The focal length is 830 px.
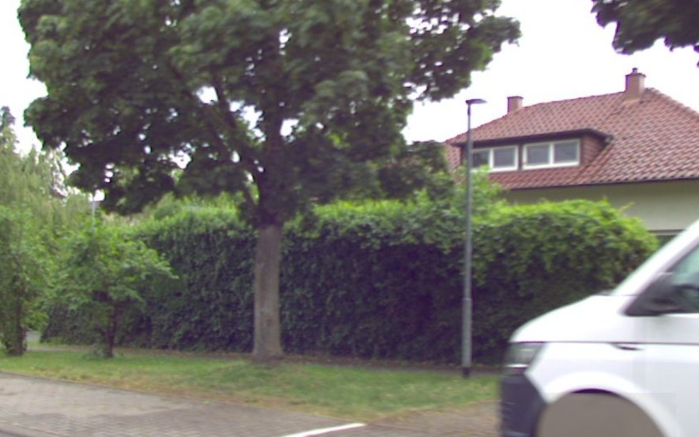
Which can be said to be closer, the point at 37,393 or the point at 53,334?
the point at 37,393

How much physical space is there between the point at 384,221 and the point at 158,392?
6.29 metres

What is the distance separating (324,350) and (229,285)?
2582mm

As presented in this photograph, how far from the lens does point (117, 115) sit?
990 cm

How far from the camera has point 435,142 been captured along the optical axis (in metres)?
11.9

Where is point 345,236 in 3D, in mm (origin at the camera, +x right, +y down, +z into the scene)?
(-71, 333, 15558)

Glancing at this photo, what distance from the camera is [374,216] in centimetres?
1552

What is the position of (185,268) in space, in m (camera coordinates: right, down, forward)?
(-3.68, 1.10, 18.48)

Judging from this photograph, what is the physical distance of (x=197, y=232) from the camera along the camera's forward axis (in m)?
17.7

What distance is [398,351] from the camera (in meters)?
15.6

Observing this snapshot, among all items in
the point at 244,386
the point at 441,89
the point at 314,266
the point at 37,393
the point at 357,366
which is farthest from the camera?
the point at 314,266

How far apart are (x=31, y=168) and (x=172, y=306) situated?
1839 cm

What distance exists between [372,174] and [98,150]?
3.89 metres

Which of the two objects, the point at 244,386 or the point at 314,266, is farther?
the point at 314,266

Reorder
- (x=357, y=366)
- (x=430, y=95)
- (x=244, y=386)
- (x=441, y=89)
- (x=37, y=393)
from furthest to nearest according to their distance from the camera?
1. (x=357, y=366)
2. (x=430, y=95)
3. (x=441, y=89)
4. (x=244, y=386)
5. (x=37, y=393)

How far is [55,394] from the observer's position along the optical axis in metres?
9.80

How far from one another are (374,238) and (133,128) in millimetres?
5882

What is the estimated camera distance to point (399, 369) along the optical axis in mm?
14219

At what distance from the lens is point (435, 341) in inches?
596

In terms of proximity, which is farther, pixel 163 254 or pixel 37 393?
pixel 163 254

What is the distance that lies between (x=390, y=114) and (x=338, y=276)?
610 cm

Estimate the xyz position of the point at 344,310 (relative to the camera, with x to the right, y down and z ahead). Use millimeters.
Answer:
(-97, 1733, 15963)

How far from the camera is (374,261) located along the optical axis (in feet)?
50.5
